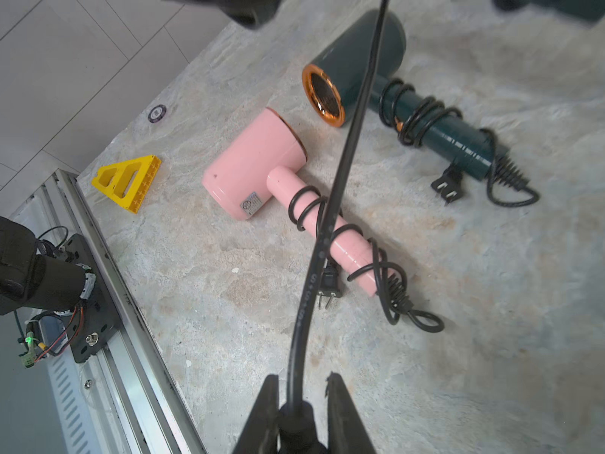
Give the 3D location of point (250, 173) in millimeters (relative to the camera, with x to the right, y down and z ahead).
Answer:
(-58, -54, 283)

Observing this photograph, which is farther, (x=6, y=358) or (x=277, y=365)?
(x=6, y=358)

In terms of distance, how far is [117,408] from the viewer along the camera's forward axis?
0.287m

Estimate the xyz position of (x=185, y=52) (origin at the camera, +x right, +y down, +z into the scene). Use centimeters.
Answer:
(-26.7, -36.9, 60.0)

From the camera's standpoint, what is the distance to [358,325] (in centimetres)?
24.6

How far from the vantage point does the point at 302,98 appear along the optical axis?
1.303 ft

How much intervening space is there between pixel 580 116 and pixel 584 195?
0.277 ft

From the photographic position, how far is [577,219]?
22.6 centimetres

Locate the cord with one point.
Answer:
(342, 165)

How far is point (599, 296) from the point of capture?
0.201 metres

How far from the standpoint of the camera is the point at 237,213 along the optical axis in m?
0.294

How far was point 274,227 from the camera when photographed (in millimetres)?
320

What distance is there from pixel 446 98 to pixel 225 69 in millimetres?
388

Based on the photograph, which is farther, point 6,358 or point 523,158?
point 6,358

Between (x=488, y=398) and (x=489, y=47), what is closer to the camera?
(x=488, y=398)

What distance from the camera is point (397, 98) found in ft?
0.912

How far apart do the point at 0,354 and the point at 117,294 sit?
0.223m

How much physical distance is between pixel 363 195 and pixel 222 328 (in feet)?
0.714
